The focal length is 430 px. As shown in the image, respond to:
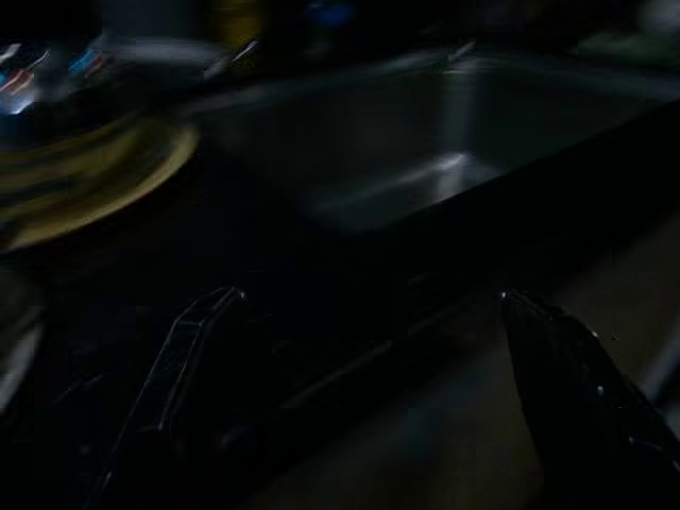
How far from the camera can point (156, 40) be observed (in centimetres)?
49.3

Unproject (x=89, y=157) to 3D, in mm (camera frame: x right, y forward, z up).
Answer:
(-148, 251, 52)

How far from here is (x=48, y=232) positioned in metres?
0.233

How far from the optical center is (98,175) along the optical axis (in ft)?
0.846

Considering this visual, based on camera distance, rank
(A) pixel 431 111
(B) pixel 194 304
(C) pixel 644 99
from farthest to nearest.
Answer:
(A) pixel 431 111
(C) pixel 644 99
(B) pixel 194 304

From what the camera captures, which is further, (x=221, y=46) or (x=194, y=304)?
(x=221, y=46)

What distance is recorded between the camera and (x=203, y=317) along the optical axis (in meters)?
0.087

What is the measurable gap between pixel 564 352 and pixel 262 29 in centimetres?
65.8

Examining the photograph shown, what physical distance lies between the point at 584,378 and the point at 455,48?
77.5 cm

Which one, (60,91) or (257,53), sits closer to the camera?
(60,91)

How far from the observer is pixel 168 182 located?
298 mm

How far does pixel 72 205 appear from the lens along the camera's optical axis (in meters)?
0.248

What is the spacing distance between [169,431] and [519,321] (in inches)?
2.94

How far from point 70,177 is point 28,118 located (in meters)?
0.037

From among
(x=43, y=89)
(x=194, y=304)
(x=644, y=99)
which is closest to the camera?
(x=194, y=304)

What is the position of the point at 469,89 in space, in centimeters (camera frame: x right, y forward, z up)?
(21.4, 73.7, 26.9)

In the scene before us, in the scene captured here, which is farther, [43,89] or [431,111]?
[431,111]

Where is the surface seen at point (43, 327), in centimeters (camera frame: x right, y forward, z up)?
(-12.0, 17.1, -3.2)

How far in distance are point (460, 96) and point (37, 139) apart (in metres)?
0.658

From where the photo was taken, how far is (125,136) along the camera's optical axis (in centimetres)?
26.7

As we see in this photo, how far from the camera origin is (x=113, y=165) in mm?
263

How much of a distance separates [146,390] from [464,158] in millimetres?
773

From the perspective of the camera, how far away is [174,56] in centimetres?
48.3
